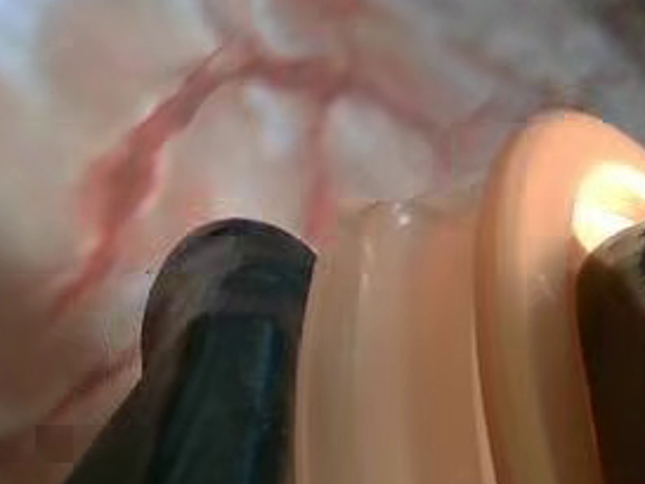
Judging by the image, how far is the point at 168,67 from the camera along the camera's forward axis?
0.736 feet

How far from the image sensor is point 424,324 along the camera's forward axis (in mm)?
84

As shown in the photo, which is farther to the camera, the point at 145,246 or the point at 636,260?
the point at 145,246

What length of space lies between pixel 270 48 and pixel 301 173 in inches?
1.81

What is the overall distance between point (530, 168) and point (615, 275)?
0.019 meters

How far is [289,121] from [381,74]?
6.8 cm

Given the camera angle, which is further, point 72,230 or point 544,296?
point 72,230

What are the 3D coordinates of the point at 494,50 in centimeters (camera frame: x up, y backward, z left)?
(8.3, -40.7, -7.5)

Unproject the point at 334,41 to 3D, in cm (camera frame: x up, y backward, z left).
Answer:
(6.3, -29.7, -0.4)

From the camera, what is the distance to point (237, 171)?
8.61 inches

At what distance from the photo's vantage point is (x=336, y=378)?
7.8 cm

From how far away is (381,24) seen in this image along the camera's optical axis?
0.331 m

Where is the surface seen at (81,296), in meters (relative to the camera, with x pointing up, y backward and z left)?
(-0.009, -0.165, 0.041)

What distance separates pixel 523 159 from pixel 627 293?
0.026 m

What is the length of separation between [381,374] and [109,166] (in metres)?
0.123

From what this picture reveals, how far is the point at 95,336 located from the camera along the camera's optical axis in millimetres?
162

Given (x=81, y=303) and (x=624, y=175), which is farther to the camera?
(x=81, y=303)

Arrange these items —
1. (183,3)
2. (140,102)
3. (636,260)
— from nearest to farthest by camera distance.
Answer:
(636,260) < (140,102) < (183,3)

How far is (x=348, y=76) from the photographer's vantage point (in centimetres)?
28.8

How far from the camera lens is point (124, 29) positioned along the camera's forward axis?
22.0cm

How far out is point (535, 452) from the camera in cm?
7.2

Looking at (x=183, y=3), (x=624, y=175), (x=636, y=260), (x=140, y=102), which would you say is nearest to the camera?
(x=636, y=260)
